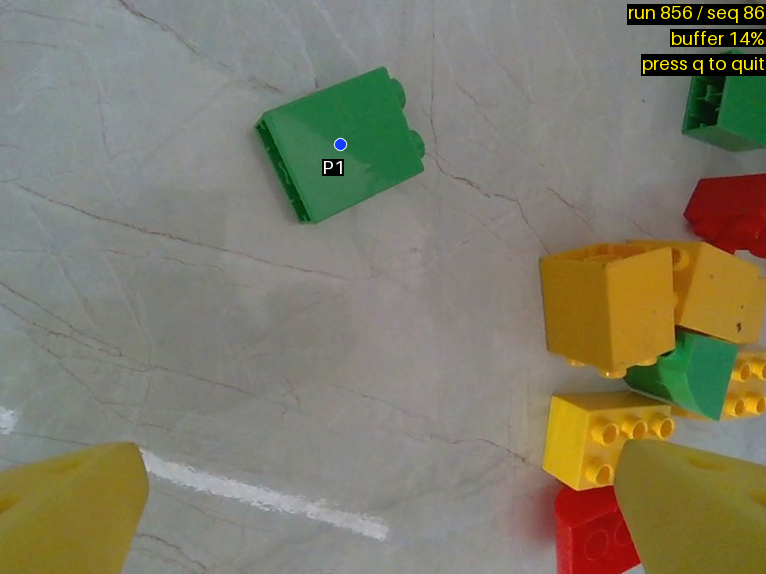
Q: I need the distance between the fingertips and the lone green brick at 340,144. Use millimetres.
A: ~83 millimetres.
